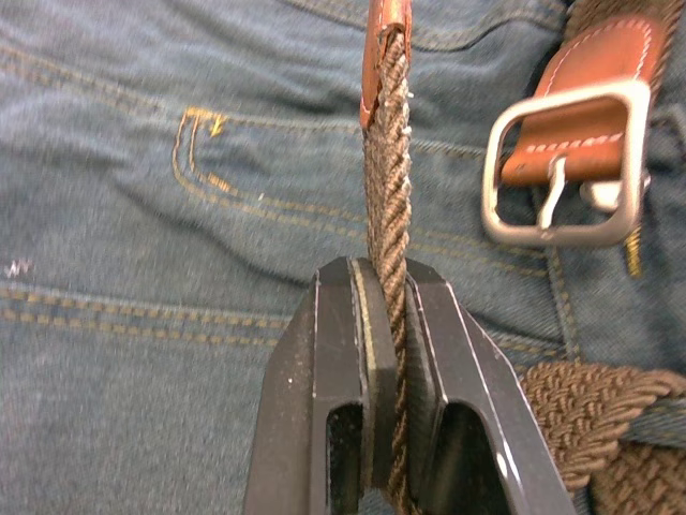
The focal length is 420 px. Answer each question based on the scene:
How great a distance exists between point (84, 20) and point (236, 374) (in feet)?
0.58

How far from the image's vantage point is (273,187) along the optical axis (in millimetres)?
143

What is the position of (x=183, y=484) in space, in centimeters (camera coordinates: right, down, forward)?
(-4.1, 5.9, 10.8)

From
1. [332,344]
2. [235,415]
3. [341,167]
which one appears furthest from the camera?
[341,167]

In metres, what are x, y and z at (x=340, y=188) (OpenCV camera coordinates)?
(0.000, -0.023, 0.140)

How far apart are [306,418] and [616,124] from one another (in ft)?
0.38

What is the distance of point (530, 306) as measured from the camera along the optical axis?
11.8 centimetres

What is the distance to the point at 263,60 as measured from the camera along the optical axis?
0.18 meters

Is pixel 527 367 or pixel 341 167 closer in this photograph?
pixel 527 367

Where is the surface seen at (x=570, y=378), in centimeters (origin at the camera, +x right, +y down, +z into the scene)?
(5.8, 3.1, 10.5)

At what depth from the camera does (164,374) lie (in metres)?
0.12

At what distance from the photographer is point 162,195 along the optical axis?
144 millimetres

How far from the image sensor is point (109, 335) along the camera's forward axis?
0.12 metres

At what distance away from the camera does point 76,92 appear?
0.17 metres

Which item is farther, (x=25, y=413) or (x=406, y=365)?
(x=25, y=413)

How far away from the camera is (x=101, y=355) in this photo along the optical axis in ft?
0.40

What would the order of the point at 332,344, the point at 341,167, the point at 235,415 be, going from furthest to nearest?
the point at 341,167 > the point at 235,415 > the point at 332,344

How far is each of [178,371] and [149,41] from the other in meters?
0.15

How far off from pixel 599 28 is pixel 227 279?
15.3 centimetres

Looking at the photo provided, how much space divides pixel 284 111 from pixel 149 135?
0.05 meters

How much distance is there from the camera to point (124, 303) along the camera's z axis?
128 millimetres

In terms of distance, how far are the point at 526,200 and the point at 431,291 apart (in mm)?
85

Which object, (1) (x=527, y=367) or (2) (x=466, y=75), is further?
(2) (x=466, y=75)
